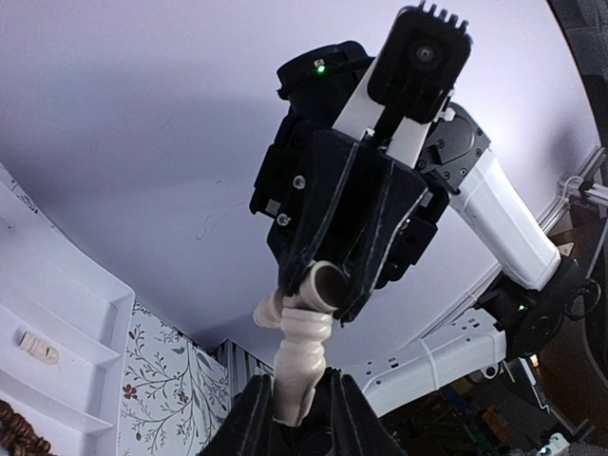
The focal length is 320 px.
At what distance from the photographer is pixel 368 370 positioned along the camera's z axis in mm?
323

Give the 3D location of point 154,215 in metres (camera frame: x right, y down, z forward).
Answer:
(-0.208, -0.012, 0.426)

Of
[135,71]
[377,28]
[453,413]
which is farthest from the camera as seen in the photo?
[453,413]

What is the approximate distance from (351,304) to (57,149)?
0.465 m

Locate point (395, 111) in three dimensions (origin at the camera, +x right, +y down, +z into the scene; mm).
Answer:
(44, -52, 141)

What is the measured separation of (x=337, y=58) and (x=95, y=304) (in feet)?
1.169

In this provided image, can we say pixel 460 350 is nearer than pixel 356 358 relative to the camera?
Yes

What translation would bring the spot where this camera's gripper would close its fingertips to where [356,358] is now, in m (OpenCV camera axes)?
(0.109, 0.216, 0.504)

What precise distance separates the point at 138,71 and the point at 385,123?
1.170ft

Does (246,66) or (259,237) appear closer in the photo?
(246,66)

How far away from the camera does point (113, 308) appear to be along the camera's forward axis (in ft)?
1.102

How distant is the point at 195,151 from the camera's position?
41.2 centimetres

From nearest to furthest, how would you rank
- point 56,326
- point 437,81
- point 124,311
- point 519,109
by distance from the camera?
point 437,81
point 56,326
point 124,311
point 519,109

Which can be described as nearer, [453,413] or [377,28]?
[377,28]

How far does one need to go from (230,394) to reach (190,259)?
20.6 cm

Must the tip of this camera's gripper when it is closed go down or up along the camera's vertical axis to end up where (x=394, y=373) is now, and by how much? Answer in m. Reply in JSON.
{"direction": "down", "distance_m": 0.105}

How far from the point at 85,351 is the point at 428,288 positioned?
55.9 cm

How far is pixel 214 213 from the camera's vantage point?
446 mm

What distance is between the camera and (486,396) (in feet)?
8.538

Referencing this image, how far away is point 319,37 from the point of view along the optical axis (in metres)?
0.393

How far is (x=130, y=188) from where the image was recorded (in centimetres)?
40.6

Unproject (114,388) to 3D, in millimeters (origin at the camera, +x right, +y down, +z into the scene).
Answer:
(-170, 149, 234)

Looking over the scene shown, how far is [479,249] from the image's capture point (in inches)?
22.75

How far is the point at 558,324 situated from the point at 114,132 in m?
0.610

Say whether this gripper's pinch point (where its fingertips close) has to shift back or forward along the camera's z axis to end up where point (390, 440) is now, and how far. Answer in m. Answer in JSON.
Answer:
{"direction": "back", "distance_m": 0.035}

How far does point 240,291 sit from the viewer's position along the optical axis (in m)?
0.498

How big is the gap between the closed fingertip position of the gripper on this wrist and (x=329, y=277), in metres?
0.036
